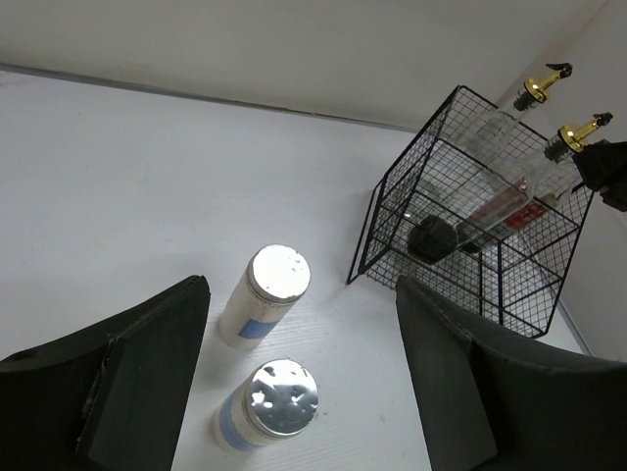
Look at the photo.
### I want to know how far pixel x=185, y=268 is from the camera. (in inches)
around 18.6 in

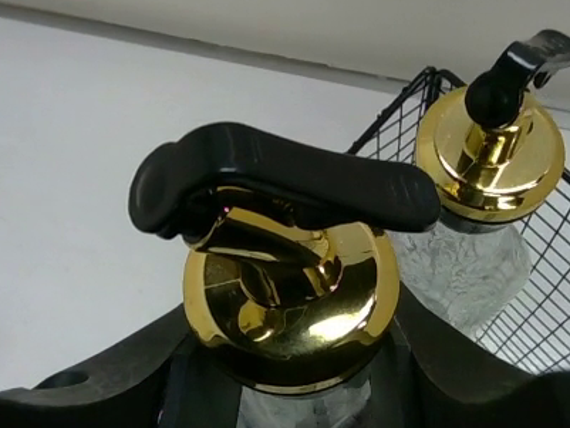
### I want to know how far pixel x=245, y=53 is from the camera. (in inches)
around 22.5 in

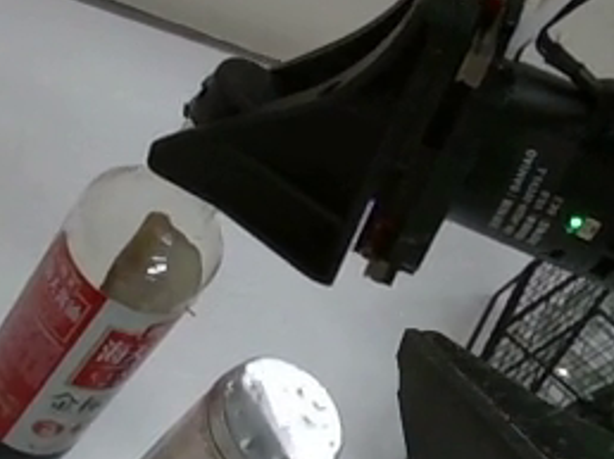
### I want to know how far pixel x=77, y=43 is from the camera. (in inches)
around 26.0 in

